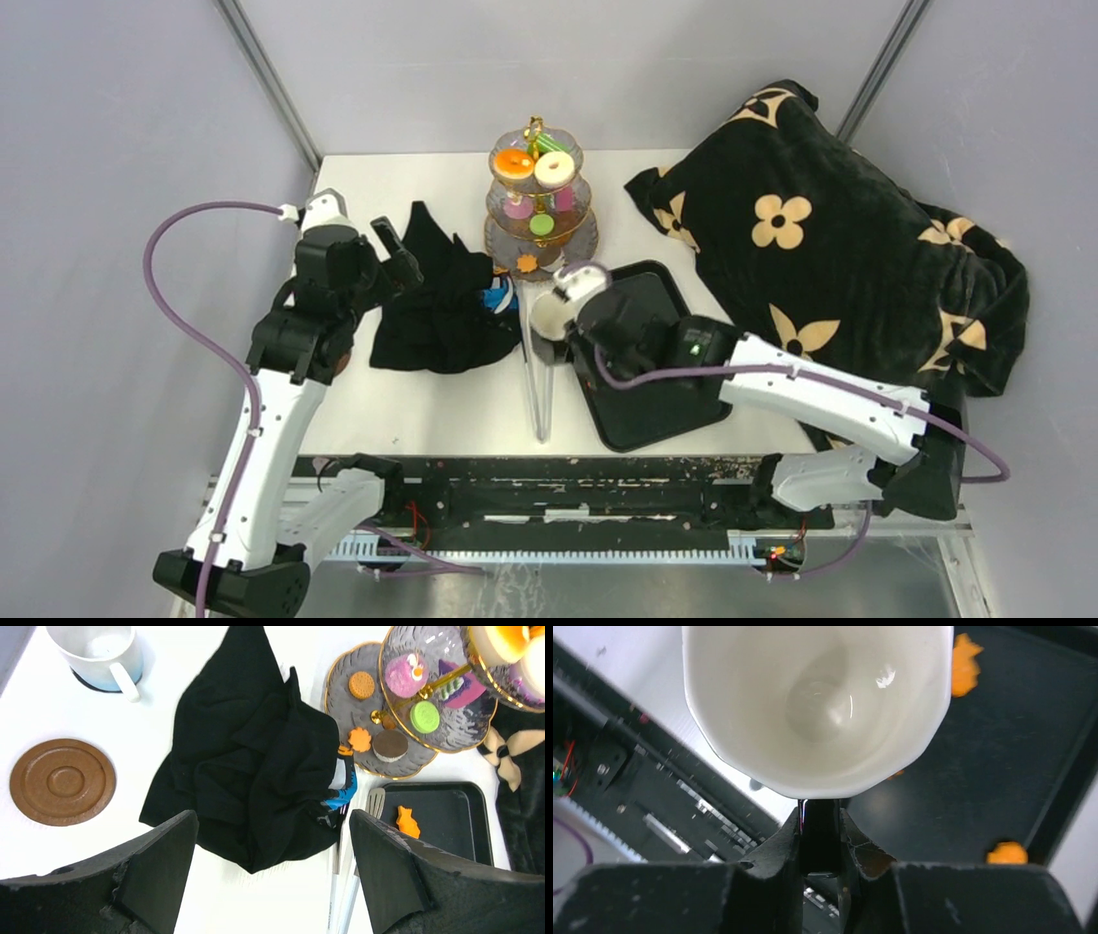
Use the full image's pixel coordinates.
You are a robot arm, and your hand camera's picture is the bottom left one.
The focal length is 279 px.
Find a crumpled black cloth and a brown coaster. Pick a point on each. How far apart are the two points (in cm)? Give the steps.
Crumpled black cloth: pixel (257, 774), depth: about 35.4 cm
Brown coaster: pixel (63, 781), depth: about 34.5 cm
Difference in the image plane: about 24.4 cm
Depth difference = 35.4 - 34.5 = 0.9 cm
Distance = sqrt(difference in the image plane^2 + depth difference^2) = sqrt(24.4^2 + 0.9^2) = 24.4 cm
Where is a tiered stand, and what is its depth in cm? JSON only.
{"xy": [338, 687], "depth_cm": 46.9}
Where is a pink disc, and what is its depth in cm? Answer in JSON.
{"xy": [406, 675], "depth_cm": 35.2}
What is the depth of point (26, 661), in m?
0.355
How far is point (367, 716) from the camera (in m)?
0.493
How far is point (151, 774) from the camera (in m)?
0.380
